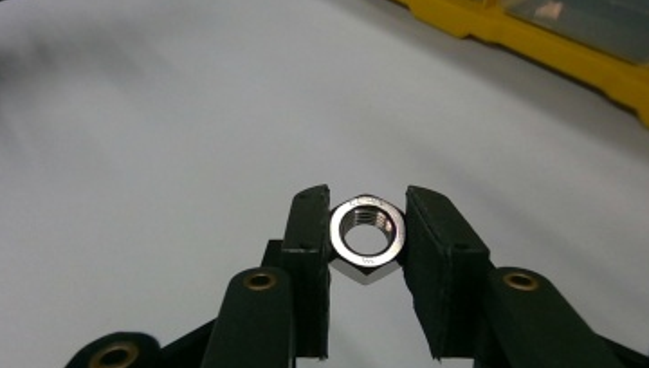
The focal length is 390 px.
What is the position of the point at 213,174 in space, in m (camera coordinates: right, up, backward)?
(-0.067, 0.006, -0.240)

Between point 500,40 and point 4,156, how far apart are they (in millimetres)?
356

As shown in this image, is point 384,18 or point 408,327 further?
point 384,18

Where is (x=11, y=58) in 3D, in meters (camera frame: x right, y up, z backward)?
(-0.276, 0.111, -0.354)

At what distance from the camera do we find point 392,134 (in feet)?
0.808

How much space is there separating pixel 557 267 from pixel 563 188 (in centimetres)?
5.1

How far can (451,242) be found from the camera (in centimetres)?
7.0

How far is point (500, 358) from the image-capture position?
65 mm

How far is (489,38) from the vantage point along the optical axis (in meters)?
0.288

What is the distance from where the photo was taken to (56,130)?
0.926 ft

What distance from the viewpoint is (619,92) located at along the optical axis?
23.3cm

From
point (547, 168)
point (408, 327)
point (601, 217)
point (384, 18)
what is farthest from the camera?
point (384, 18)

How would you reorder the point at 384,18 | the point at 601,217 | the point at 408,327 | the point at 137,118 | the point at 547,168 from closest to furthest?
1. the point at 408,327
2. the point at 601,217
3. the point at 547,168
4. the point at 137,118
5. the point at 384,18

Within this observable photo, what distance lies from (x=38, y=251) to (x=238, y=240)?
11.2cm

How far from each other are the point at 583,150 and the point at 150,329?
25.0cm

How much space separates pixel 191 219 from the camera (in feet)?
0.720

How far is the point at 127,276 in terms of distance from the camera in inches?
7.88

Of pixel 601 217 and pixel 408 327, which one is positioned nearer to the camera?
pixel 408 327

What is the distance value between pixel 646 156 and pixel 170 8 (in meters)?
0.405

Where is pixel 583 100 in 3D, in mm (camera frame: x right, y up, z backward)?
(168, 55, -250)

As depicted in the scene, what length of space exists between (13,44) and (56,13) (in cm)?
5.6

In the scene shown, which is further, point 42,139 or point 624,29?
point 42,139

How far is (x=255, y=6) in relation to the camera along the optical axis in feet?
1.228
